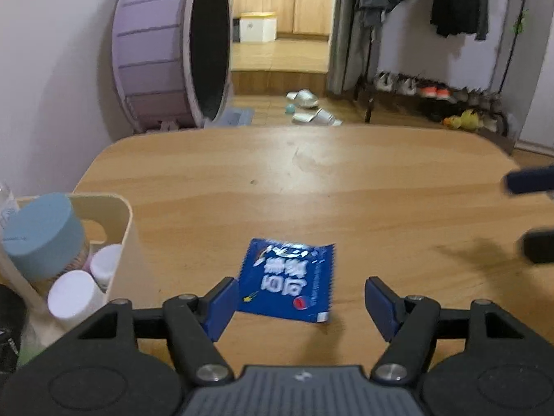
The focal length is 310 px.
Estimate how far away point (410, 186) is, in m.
0.30
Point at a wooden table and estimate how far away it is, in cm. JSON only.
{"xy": [346, 190], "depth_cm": 28.3}
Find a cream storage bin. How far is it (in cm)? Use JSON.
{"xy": [118, 222], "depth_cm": 15.4}
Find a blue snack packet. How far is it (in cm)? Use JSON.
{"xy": [290, 279], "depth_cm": 19.8}
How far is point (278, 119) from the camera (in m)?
1.65
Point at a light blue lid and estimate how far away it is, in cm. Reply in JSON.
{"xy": [45, 232], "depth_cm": 10.6}
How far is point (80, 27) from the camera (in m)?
0.68
